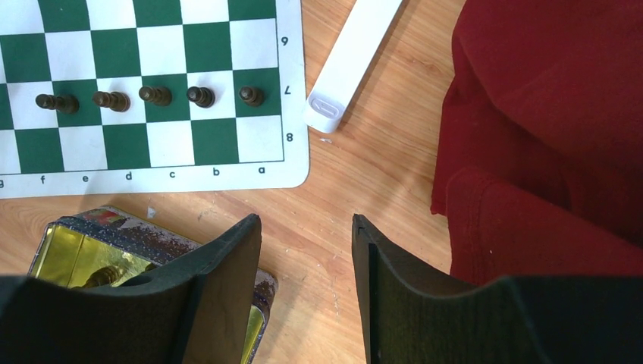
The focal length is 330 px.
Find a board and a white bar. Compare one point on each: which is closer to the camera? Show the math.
Board: at (83, 47), depth ≈ 25.6 cm
White bar: at (371, 15), depth ≈ 23.1 cm
Depths: 23.1 < 25.6
Closer: white bar
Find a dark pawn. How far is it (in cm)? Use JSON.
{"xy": [63, 102], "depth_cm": 25.0}
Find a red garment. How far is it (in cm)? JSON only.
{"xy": [539, 185], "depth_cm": 20.5}
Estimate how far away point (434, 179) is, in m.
0.265
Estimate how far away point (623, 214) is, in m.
0.165
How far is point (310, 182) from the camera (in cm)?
26.8
